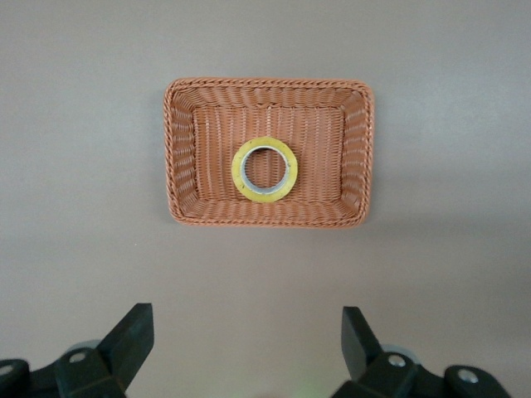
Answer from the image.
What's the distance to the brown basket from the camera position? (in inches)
Estimated at 22.8 in.
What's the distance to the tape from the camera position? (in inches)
Estimated at 21.9 in.
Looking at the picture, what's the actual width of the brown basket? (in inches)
9.5 in, roughly.
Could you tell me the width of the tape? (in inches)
4.4 in, roughly.
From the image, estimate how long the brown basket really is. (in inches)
I'd put the brown basket at 13.5 in.
